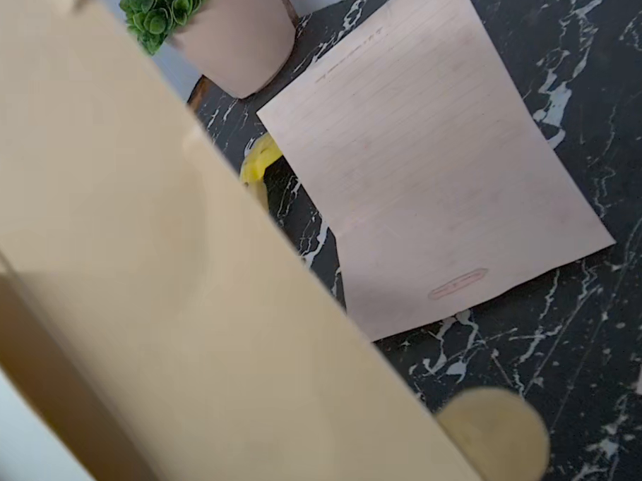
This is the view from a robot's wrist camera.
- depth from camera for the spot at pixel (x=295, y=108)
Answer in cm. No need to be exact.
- 34 centimeters
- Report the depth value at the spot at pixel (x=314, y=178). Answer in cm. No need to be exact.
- 36 centimeters
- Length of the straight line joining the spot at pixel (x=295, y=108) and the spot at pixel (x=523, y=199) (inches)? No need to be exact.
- 6 inches
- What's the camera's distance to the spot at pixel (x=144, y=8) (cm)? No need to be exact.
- 50 centimeters
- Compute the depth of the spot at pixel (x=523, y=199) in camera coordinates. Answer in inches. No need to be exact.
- 12 inches
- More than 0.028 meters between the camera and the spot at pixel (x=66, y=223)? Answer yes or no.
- yes
